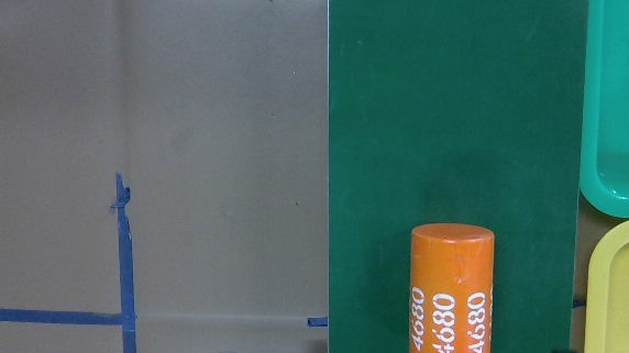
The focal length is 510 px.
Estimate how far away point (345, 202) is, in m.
0.302
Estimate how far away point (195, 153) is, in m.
0.374
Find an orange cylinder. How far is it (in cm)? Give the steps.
Location: (451, 300)
Endpoints: (409, 302), (491, 305)
Size in pixels = √((491 − 409)² + (305 − 302)²) = 82 px
Physical size ≈ 4.5 cm
Distance = focal length × physical size ÷ size in pixels = 510 × 4.5 ÷ 82 = 28.0 cm
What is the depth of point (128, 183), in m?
0.378
